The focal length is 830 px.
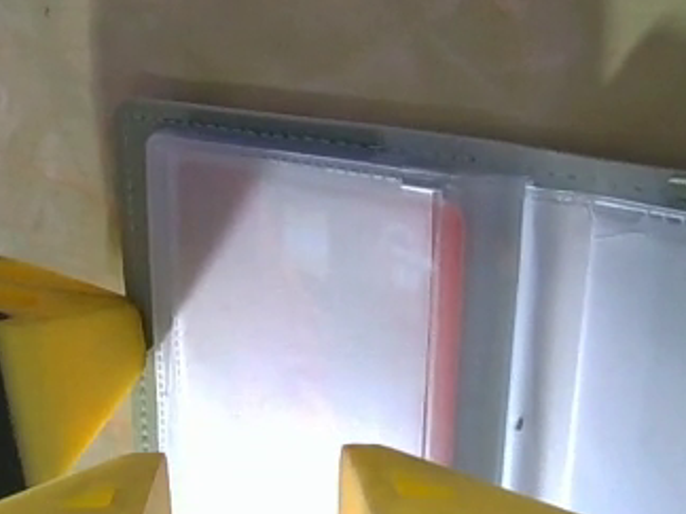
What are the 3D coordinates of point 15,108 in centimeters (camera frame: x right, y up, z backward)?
(-7.7, 3.5, -18.6)

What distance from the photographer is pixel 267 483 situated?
0.158 m

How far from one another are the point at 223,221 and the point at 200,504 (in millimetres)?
65

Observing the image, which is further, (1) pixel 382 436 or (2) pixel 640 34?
(1) pixel 382 436

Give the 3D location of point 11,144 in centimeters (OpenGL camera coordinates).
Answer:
(-8.0, 2.7, -19.1)

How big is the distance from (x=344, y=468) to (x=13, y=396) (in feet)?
0.239

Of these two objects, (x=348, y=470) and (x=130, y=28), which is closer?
(x=348, y=470)

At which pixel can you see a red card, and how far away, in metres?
[452,292], 0.126 metres

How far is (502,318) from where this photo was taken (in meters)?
0.124

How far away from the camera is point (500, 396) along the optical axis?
0.422 feet

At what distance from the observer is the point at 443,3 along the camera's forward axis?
4.84 inches

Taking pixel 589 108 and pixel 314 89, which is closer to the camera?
pixel 589 108

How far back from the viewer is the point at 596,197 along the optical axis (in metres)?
0.113

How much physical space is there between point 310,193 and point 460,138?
2.5 cm

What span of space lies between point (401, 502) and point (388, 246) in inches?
2.09

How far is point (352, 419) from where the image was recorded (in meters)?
0.141

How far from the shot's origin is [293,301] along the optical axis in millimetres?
140

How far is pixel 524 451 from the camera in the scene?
130 millimetres
